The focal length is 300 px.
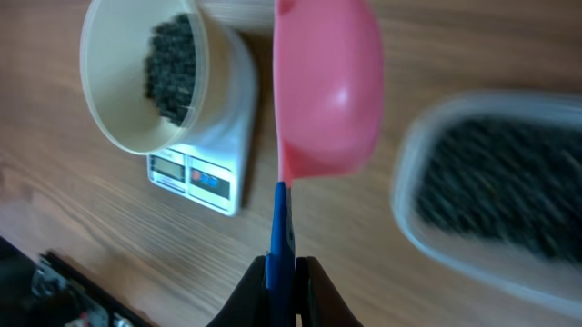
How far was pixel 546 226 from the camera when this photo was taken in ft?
0.625

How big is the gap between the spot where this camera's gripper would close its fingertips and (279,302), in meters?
0.021

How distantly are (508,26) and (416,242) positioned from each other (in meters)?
0.183

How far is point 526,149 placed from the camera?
0.193 metres

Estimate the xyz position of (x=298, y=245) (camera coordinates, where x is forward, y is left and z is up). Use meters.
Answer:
(0.340, -0.012, -0.095)

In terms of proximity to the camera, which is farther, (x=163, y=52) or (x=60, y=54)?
(x=60, y=54)

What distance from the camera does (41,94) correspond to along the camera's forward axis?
54.6cm

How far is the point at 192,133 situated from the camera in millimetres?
278

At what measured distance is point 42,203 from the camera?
605 millimetres

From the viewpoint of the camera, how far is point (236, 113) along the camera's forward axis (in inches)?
12.64

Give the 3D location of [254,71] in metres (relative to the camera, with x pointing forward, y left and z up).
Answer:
(0.329, 0.038, 0.102)

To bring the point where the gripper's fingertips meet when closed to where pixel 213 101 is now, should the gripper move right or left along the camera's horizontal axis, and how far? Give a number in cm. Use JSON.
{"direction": "left", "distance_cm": 6.9}

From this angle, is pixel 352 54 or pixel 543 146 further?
pixel 543 146

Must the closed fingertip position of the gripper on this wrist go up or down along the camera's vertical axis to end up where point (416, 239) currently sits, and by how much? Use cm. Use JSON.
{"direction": "down", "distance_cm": 2.0}

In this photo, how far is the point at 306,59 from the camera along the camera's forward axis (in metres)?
0.110

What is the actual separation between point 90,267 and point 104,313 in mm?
99

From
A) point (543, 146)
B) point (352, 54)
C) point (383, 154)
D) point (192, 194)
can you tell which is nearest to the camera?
point (352, 54)

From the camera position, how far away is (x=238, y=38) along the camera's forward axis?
12.75 inches

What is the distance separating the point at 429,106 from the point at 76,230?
634 mm

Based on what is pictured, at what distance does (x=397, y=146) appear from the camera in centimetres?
27.7

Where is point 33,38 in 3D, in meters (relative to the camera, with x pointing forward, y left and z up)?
(0.532, 0.464, 0.227)

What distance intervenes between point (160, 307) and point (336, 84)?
1.656 ft

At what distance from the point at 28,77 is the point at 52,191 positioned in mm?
222

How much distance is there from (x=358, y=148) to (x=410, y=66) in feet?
0.616

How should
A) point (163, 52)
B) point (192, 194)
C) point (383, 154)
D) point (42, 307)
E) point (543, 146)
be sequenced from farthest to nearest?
point (42, 307) → point (192, 194) → point (163, 52) → point (383, 154) → point (543, 146)

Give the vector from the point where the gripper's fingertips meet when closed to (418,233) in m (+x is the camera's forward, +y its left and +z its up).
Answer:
(0.118, -0.095, -0.017)
